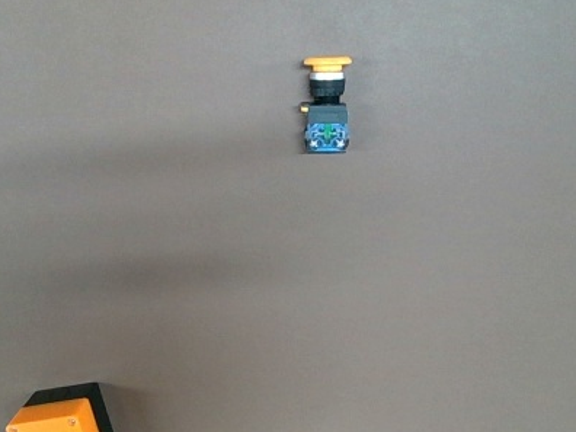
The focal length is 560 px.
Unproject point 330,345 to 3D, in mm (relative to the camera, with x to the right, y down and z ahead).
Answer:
(42, 127, 550)

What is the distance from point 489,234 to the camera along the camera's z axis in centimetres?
52.6

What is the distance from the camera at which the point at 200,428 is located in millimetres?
571

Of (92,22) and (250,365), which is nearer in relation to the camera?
(92,22)

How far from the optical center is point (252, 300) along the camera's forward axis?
0.539 meters

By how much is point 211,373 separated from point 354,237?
0.648 feet

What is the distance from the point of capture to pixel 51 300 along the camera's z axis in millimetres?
538

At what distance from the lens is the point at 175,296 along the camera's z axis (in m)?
0.538

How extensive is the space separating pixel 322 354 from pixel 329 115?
9.15 inches

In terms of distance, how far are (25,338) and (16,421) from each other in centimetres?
8.2

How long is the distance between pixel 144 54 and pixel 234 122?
3.81 inches

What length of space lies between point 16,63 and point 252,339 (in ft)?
1.092

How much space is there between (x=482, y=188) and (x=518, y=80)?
0.095 m

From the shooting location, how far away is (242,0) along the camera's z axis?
1.573 feet

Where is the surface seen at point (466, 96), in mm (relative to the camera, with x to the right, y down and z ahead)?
(152, -102, 499)

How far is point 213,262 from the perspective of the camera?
1.740 ft

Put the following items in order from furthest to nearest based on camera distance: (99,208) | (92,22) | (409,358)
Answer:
(409,358) → (99,208) → (92,22)

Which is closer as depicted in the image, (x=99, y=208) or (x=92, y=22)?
(x=92, y=22)

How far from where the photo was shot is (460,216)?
522 mm

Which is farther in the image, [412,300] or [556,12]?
[412,300]

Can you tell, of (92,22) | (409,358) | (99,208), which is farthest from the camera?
(409,358)

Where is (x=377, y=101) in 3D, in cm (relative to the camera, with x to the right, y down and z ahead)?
(7.7, -9.9, 49.9)

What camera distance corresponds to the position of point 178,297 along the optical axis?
538mm
